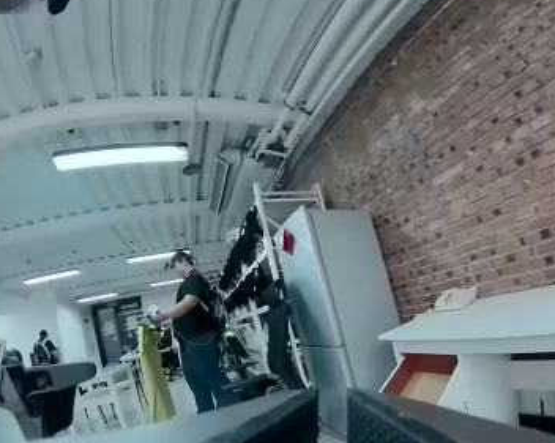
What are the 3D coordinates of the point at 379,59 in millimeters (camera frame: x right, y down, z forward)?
(672, -1233, 1557)

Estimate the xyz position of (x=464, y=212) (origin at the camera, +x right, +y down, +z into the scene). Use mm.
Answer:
(956, -95, 1018)

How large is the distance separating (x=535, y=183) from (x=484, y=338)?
0.79 m

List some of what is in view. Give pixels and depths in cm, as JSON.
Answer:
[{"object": "drawer", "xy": [426, 380], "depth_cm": 68.8}]

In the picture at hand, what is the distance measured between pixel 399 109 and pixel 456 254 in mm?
1003

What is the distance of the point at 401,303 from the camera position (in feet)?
4.61

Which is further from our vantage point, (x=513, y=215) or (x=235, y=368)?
(x=235, y=368)

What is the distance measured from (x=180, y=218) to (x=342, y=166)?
10.293 feet

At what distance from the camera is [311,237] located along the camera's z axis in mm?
1355

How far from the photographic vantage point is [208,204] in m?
3.81

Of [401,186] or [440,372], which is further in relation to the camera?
[401,186]

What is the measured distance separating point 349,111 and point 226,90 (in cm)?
111.7

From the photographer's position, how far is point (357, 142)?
1813mm

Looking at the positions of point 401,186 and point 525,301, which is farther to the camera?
point 401,186

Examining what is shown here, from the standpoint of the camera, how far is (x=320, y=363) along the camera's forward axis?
51.12 inches

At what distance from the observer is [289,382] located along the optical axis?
1166mm

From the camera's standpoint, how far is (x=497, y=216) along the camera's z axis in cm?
85.1

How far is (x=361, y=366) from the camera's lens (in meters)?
1.12
